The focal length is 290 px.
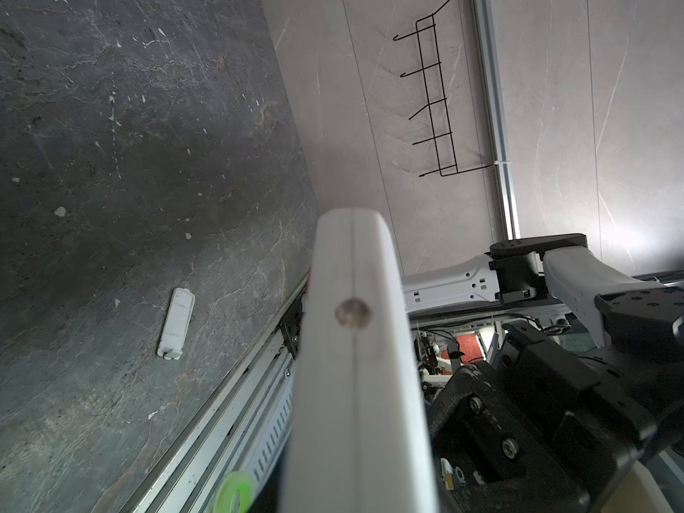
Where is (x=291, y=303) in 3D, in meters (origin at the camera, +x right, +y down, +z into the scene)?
(-0.088, 0.076, 0.521)

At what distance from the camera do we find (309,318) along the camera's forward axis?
6.1 centimetres

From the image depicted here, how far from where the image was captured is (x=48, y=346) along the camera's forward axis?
19.5cm

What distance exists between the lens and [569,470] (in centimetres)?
11.4

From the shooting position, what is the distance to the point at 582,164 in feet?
2.170

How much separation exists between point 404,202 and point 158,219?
60.6cm

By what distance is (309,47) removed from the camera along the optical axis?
2.290 feet

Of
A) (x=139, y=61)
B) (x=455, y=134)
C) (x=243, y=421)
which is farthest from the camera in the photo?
(x=455, y=134)

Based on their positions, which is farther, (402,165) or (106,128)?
(402,165)

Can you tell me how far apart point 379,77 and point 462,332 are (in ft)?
2.244

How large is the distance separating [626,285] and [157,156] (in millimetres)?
466

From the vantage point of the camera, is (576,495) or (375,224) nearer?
(375,224)

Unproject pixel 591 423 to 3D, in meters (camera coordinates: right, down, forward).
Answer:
(0.100, 0.062, 0.114)

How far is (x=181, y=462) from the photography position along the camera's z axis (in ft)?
0.888

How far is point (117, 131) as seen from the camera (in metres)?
0.262

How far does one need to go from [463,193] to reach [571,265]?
0.429 m

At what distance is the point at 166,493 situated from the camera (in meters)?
0.253

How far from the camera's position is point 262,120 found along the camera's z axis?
0.540 meters

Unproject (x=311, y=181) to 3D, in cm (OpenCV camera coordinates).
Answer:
(-8.2, -19.7, 79.2)

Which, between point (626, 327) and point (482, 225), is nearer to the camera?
point (626, 327)

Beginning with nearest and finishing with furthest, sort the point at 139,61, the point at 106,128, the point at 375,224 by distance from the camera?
1. the point at 375,224
2. the point at 106,128
3. the point at 139,61

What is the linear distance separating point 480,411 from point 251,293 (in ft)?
1.090

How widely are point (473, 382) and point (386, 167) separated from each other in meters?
0.667
